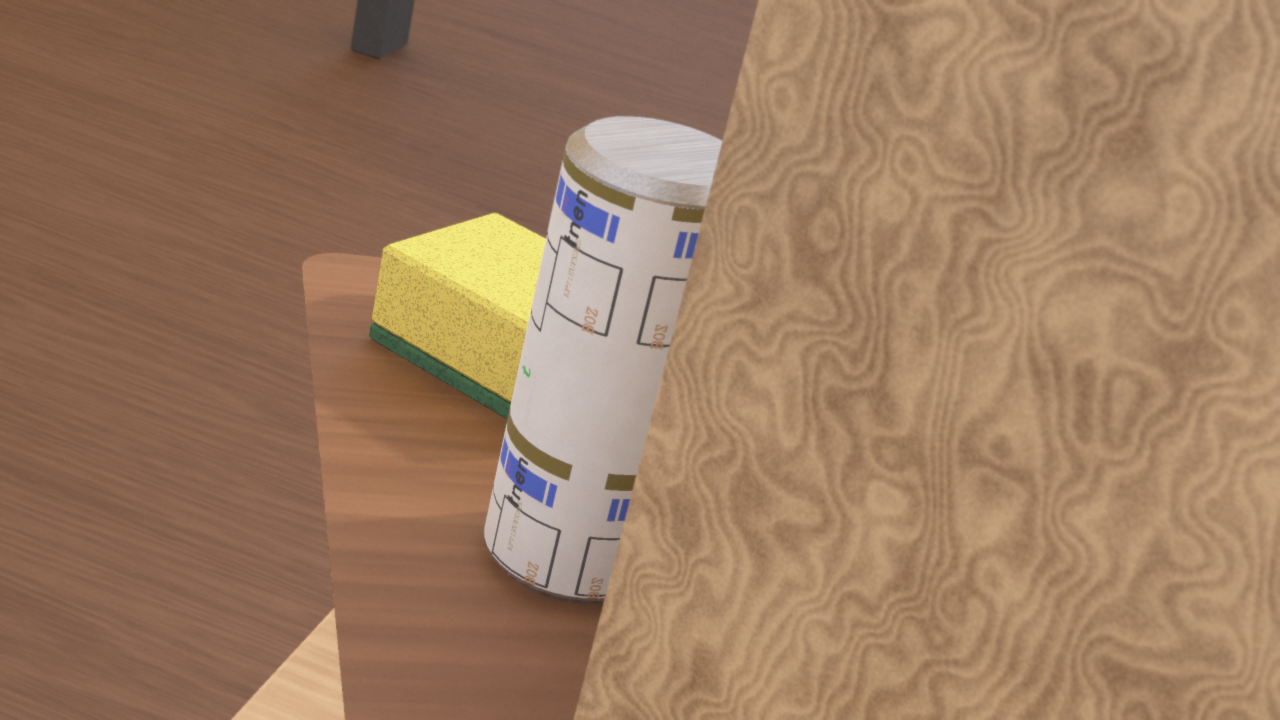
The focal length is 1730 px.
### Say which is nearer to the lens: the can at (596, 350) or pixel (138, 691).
can at (596, 350)

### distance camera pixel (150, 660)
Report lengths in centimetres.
154.9

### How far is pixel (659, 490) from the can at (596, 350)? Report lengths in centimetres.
11.9

